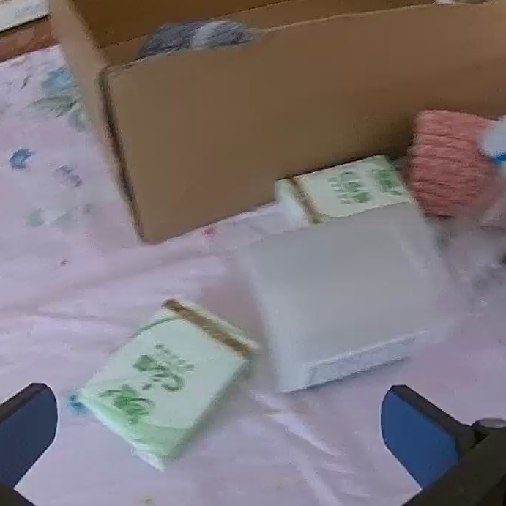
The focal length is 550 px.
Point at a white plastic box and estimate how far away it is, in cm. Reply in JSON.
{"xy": [338, 307], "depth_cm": 20.6}
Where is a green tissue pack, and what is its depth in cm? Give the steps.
Location: (168, 381)
Edges: (117, 435), (220, 318)
Size in pixels = √((220 - 117)² + (435 - 318)²) = 156 px
True size ≈ 6.4 cm
Distance from the camera = focal length × true size / size in pixels = 550 × 6.4 / 156 = 22.6 cm
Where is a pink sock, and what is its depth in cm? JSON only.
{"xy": [449, 165], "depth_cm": 26.1}
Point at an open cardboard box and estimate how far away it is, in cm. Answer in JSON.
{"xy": [320, 113], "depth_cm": 25.0}
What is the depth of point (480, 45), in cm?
25.3
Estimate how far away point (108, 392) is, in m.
0.21
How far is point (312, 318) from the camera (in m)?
0.20
